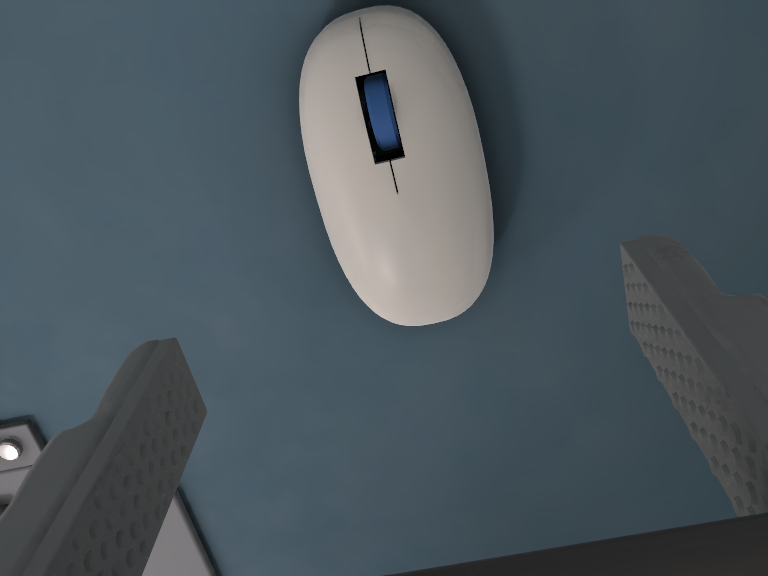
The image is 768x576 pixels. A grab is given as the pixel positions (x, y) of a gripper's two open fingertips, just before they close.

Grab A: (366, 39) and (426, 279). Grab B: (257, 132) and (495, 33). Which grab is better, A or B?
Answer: B

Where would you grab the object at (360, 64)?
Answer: [[289, 192], [513, 139]]

